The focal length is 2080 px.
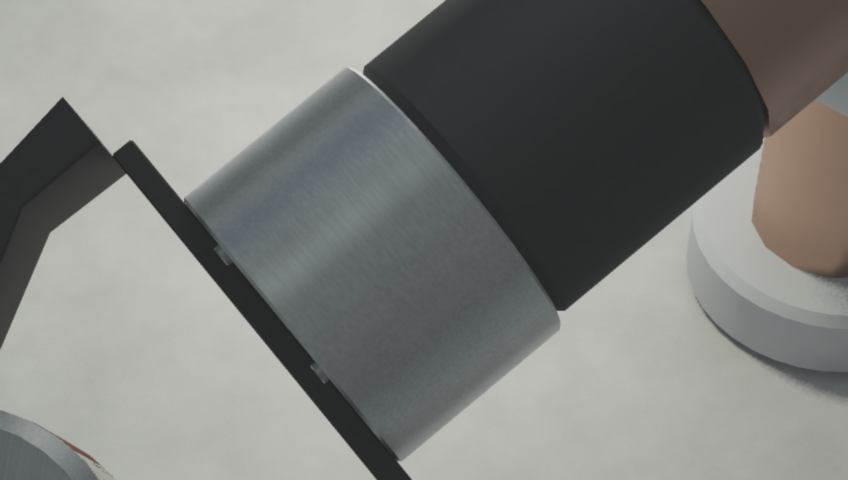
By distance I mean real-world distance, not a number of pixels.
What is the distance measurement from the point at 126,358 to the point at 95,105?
163mm

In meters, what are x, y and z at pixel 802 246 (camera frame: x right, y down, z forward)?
(0.158, 0.003, 0.865)

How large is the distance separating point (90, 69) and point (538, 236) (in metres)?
0.606

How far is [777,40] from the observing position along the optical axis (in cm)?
44.6

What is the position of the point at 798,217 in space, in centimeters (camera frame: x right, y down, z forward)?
(15.5, -0.9, 85.7)

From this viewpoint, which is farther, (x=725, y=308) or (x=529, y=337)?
(x=725, y=308)

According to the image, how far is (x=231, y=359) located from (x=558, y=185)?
46.1 centimetres

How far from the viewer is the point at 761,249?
34.75 inches

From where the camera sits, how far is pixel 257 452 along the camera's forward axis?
2.780 feet

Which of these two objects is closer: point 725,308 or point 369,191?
point 369,191

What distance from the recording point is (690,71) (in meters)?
0.441

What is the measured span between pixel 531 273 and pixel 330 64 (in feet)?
1.926

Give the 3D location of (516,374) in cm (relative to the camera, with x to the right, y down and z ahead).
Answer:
(3.9, 5.7, 87.8)

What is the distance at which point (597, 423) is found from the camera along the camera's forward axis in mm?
860

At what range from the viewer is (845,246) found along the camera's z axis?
2.815 feet

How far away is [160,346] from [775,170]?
10.62 inches

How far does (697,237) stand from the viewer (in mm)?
892

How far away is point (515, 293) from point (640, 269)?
48.7 centimetres

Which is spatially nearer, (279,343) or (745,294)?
(279,343)

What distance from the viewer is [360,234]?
431 mm

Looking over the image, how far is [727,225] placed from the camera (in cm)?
89.2
